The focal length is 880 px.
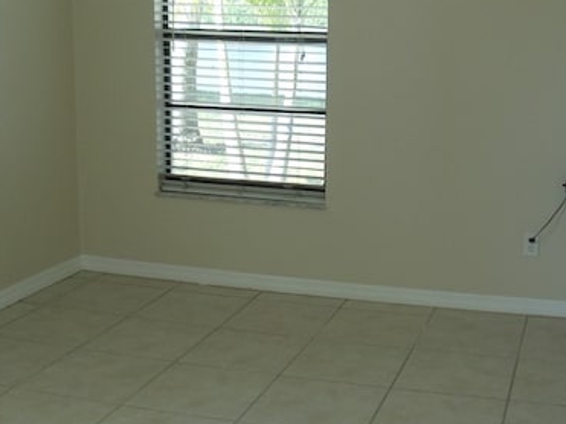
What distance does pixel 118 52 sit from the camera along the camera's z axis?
4640 mm

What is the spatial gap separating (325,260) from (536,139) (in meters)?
1.22

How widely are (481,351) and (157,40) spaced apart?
88.5 inches

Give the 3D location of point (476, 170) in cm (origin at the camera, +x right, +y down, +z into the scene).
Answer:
(93, -20, 418)

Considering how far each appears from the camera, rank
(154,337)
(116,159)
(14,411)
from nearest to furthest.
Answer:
(14,411) → (154,337) → (116,159)

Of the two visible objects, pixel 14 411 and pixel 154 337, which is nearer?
pixel 14 411

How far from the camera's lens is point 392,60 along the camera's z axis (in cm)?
420

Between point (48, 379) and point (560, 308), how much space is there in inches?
92.7

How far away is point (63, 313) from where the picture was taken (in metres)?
4.27

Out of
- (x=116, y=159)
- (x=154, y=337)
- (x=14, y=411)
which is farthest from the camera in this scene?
(x=116, y=159)

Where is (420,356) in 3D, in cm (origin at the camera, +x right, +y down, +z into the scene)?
(58, 61, 374)

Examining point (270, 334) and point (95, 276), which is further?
point (95, 276)

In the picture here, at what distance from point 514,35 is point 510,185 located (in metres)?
0.70

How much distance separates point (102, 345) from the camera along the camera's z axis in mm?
3873

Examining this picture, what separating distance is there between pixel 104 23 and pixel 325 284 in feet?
5.82

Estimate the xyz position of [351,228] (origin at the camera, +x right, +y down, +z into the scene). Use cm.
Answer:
(35, 8, 445)

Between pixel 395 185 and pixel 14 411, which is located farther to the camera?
pixel 395 185

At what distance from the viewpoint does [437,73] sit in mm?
4152

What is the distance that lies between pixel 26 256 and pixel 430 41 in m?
2.25

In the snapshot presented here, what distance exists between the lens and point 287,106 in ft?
14.6

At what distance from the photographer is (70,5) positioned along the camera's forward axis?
15.2ft

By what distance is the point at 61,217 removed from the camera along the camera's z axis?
187 inches

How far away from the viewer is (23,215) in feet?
14.5
